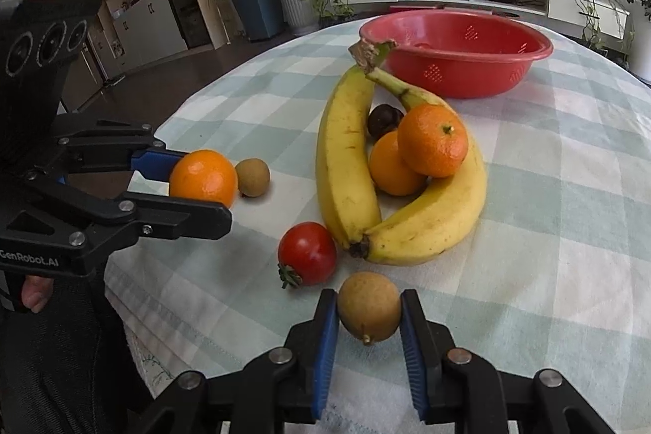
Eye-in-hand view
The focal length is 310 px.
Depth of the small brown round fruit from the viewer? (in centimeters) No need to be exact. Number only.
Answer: 10
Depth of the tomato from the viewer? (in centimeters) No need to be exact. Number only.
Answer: 14
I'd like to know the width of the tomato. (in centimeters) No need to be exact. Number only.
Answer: 3
